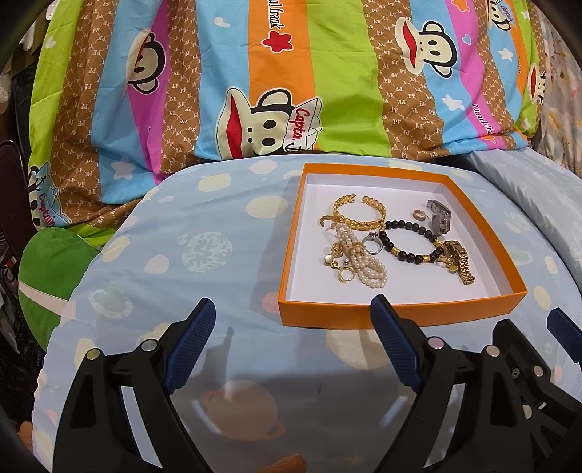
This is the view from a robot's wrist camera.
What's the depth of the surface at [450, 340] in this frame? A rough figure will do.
About 12 cm.
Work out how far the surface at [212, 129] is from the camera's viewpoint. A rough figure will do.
Roughly 40 cm from the viewpoint.
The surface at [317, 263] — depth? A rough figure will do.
Depth: 19 cm.
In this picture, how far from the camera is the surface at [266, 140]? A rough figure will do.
The surface at [266, 140] sits about 41 cm away.
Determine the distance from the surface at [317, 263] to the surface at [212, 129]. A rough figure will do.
roughly 37 cm
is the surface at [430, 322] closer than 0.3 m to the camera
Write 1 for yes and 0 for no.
1
